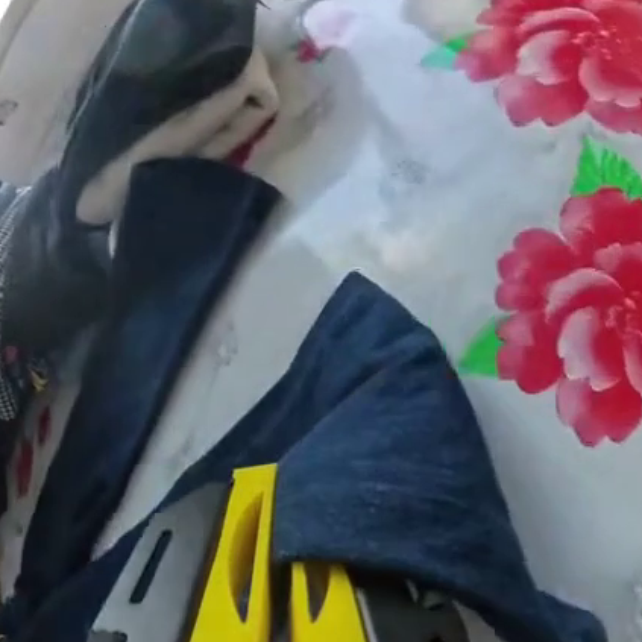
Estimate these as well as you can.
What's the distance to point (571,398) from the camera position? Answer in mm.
196 mm
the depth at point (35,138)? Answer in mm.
1396 mm
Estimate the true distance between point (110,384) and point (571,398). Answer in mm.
469 mm
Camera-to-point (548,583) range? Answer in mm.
165 mm
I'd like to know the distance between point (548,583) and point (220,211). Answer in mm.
396 mm
